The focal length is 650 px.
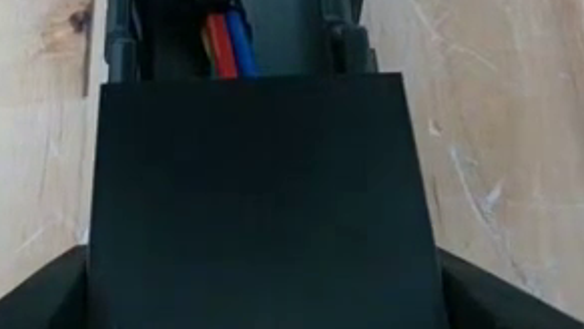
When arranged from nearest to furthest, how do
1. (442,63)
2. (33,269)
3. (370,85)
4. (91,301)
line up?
(91,301)
(370,85)
(33,269)
(442,63)

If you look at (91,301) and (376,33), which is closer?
(91,301)

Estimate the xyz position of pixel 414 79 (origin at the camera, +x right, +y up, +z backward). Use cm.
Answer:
(2.9, 2.1, -16.5)

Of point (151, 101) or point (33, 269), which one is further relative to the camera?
point (33, 269)

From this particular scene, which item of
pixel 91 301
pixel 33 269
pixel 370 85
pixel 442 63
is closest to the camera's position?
pixel 91 301

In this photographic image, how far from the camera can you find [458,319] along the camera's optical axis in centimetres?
8.8

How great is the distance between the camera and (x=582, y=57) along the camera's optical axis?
16.5 centimetres

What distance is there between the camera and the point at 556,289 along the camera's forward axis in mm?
139

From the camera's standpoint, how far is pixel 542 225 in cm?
14.5

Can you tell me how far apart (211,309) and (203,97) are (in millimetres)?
35

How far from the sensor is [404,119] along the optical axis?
0.338ft

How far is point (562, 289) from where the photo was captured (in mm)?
139

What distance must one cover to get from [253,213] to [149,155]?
0.061 feet

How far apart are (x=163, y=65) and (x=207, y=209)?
0.190 ft

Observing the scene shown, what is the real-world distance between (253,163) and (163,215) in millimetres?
16

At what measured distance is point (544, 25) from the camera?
17.1 centimetres

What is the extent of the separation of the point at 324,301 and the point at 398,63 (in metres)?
0.094

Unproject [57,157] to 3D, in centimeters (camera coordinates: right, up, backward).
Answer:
(-6.0, 0.2, -16.0)

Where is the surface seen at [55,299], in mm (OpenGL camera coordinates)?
(-29, -17, -77)

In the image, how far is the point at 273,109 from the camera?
0.334 ft

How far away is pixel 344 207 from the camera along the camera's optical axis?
95 mm

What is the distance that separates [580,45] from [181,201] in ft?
0.388
